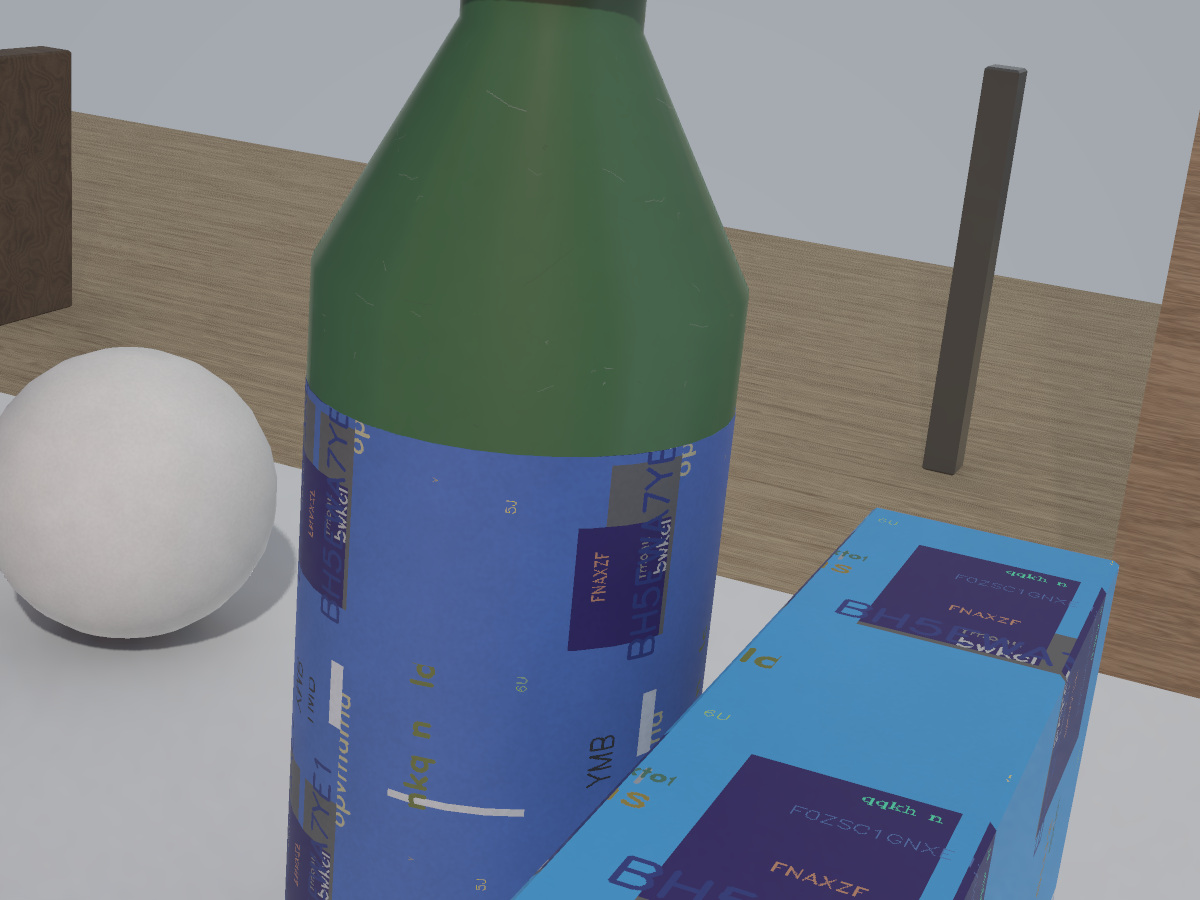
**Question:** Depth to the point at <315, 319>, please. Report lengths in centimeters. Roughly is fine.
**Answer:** approx. 25cm

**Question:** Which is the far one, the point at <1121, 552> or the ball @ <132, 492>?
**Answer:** the point at <1121, 552>

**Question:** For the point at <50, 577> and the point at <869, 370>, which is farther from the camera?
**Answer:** the point at <869, 370>

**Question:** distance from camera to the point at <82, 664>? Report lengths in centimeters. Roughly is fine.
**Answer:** approx. 40cm

